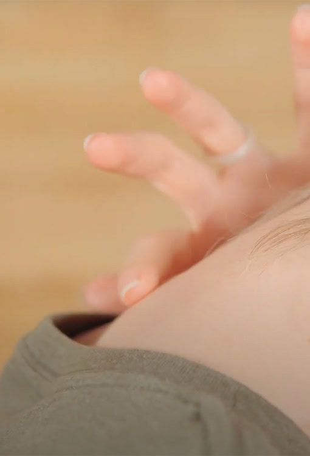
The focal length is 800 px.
the white ring on finger at (237, 151)/the spot at (43, 375) farther from lens	The white ring on finger at (237, 151).
camera depth of the spot at (166, 246)	33cm.
camera-to-spot at (186, 388) distance	25cm.
